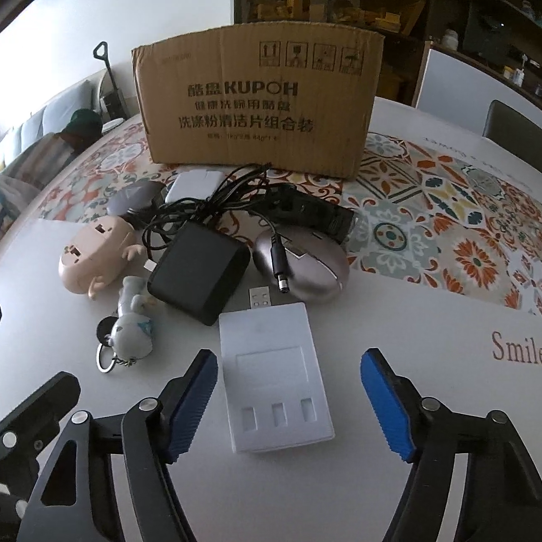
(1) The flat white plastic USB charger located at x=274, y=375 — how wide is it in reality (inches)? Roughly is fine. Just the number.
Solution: 2
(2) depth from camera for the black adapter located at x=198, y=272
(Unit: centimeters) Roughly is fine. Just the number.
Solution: 13
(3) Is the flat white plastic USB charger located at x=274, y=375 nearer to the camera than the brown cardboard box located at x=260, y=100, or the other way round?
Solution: flat white plastic USB charger
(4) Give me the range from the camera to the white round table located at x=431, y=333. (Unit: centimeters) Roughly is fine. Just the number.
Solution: 15
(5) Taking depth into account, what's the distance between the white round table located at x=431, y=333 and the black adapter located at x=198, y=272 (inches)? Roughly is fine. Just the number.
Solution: 6
